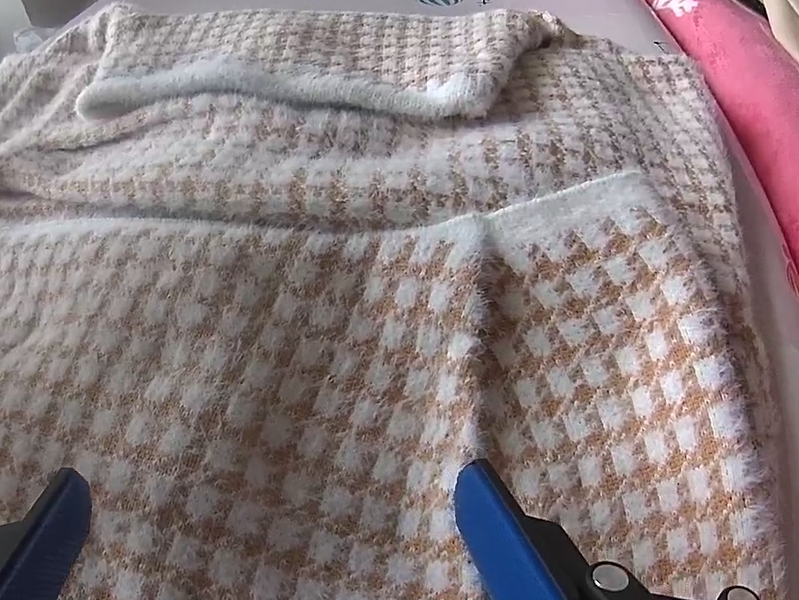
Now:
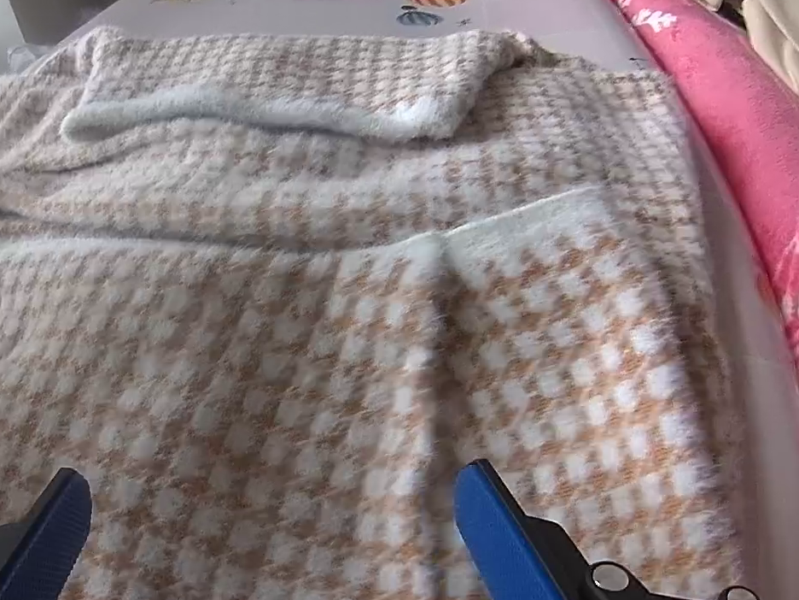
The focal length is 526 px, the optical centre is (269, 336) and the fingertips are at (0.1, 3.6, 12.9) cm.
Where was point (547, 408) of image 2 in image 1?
[593, 398]
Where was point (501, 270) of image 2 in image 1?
[546, 254]
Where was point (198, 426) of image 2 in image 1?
[232, 417]
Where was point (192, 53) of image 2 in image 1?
[210, 28]
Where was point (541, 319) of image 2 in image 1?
[587, 305]
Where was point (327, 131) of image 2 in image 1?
[357, 107]
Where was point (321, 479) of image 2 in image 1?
[362, 472]
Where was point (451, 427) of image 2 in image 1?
[496, 418]
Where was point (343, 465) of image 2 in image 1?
[385, 457]
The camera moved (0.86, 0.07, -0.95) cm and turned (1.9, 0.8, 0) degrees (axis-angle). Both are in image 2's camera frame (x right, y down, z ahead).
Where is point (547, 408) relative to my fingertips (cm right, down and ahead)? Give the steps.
Match in image 1: (593, 398)
Lens distortion: too large to triangulate
Depth by eye ≈ 14.2 cm
Right of the camera ≈ 8.4 cm
Down from the camera ≈ 2.2 cm
Offset = (right, down, depth) - fingertips = (8.4, 2.2, 14.2) - (0.1, 3.6, 12.9) = (8.3, -1.4, 1.3) cm
Is that point where the fingertips would close? no
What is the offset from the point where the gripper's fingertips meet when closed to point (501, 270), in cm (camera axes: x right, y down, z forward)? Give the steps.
Match in image 1: (546, 254)
Lens distortion: too large to triangulate
Depth by eye ≈ 15.4 cm
Right of the camera ≈ 7.3 cm
Down from the camera ≈ -2.1 cm
Offset = (right, down, depth) - fingertips = (7.3, -2.1, 15.4) - (0.1, 3.6, 12.9) = (7.2, -5.7, 2.5) cm
Is that point where the fingertips would close? no
